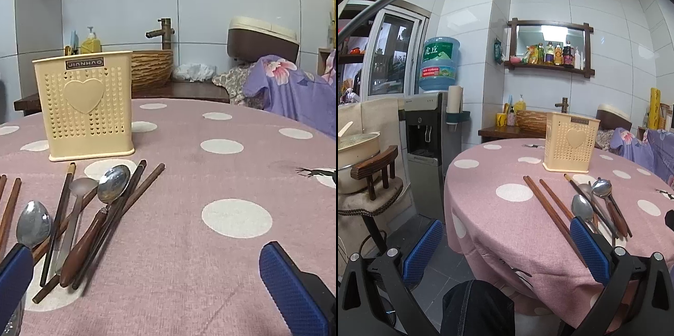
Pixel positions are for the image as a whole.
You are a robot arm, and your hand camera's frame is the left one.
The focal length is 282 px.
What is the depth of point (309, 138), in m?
0.476
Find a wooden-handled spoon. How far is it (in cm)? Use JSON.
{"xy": [94, 231], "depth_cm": 23.6}
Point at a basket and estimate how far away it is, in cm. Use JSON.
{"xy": [151, 67], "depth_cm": 93.9}
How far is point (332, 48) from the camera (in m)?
1.017
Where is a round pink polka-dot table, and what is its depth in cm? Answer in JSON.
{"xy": [236, 272], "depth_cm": 19.6}
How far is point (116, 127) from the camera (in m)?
0.412
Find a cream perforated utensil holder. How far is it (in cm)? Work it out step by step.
Position in the image: (89, 110)
Opposite edges: (41, 110), (130, 103)
Apparent size = sqrt((130 - 41)^2 + (110 - 103)^2) = 89 px
True size ≈ 13.1 cm
Distance from the camera = focal length * true size / apparent size = 282 * 13.1 / 89 = 41.5 cm
